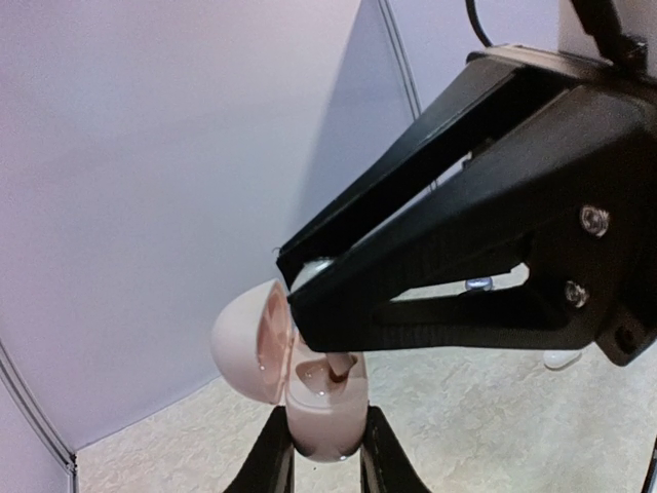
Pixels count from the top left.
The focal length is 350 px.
<question>Does pixel (475, 119) sit beyond the 7 inches mark from the camera? Reply YES or NO.</question>
<answer>NO.</answer>
<question>How far from the camera would you say pixel (231, 167) is in inches? Tell me briefly.</question>
<answer>Estimated at 27.3 inches.</answer>
<question>Find the real distance, not the image one, between pixel (475, 418) and pixel (273, 32). Give it in inches. Tell me briefly.</question>
<answer>About 34.0 inches, straight-line.</answer>
<question>What's the depth to pixel (498, 55) in inches? Tell me briefly.</question>
<answer>Around 3.2 inches.</answer>
<question>Looking at this photo, what's the depth of pixel (475, 418) in inches? Tell me briefly.</question>
<answer>Close to 15.6 inches.</answer>
<question>Who's closer to the camera, pixel (589, 431) or pixel (273, 32)? Answer in a sentence.</question>
<answer>Pixel (589, 431) is closer.</answer>
<question>What distance separates pixel (390, 204) from the camera in inches? Answer in a sentence.</question>
<answer>The depth is 3.1 inches.</answer>
<question>Pixel (231, 167) is how far from pixel (390, 204) in inches? Tell me briefly.</question>
<answer>Approximately 26.1 inches.</answer>
